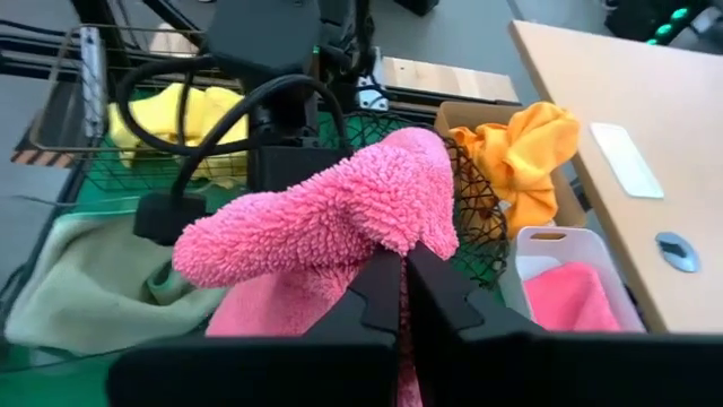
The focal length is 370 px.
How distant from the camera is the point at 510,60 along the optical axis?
2557mm

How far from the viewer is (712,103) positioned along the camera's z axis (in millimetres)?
943

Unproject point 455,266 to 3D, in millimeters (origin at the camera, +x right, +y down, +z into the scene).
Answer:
(137, 91, 519)

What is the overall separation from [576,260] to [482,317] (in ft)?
1.90

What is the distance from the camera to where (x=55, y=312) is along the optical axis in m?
0.29

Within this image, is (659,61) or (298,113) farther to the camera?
(659,61)

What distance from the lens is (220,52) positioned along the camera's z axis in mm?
203

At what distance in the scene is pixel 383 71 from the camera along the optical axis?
0.75 metres

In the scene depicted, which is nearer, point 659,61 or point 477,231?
point 477,231

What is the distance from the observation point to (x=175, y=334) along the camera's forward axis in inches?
14.24

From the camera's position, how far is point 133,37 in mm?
569

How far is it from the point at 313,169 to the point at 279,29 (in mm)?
83

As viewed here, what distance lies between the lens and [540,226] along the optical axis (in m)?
0.52

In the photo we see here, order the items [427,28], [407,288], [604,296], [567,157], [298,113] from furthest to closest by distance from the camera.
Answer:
[427,28] → [567,157] → [604,296] → [298,113] → [407,288]

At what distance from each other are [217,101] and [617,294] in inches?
23.71

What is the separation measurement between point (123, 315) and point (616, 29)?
4174mm

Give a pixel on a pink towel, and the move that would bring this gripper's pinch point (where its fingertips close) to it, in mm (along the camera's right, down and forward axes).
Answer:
(338,215), offset (-16, -15, -5)

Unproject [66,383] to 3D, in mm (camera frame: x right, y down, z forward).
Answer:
(-302, 188, 374)
